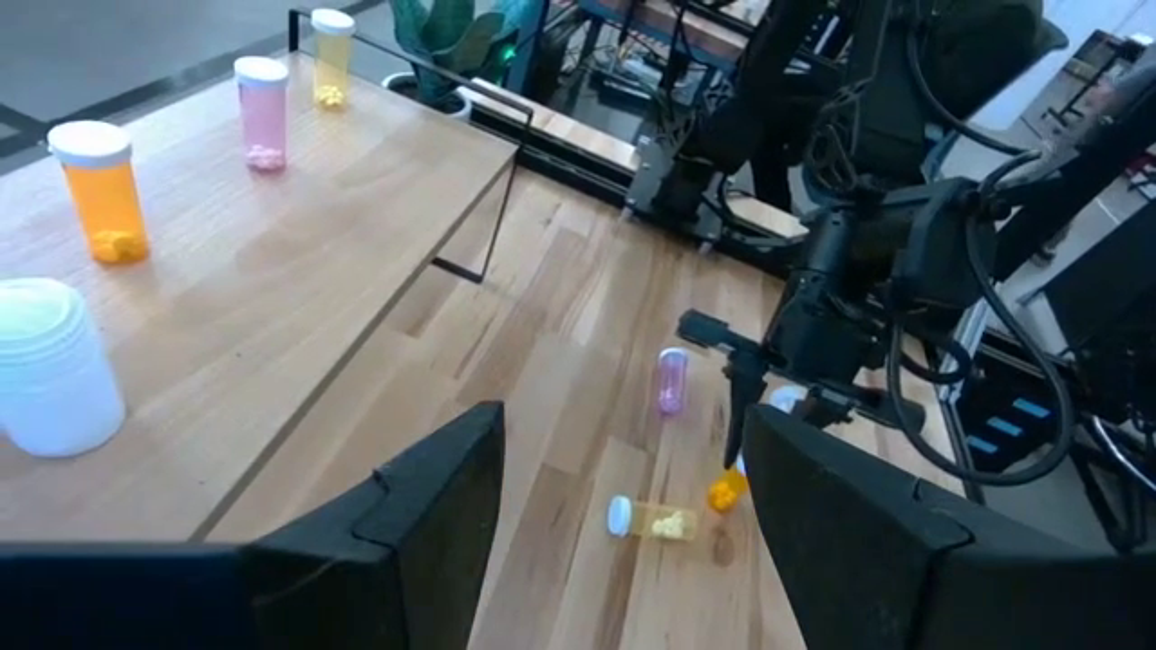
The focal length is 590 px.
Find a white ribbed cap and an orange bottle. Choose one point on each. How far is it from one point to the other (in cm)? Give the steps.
White ribbed cap: at (259, 71), depth: about 31.8 cm
Orange bottle: at (91, 145), depth: about 23.7 cm
Difference across the image: about 7.1 cm
Depth difference = 31.8 - 23.7 = 8.1 cm
Straight-line distance = sqrt(difference across the image^2 + depth difference^2) = sqrt(7.1^2 + 8.1^2) = 10.8 cm
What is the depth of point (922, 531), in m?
0.062
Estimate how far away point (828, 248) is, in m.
0.406
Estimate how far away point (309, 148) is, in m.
0.384
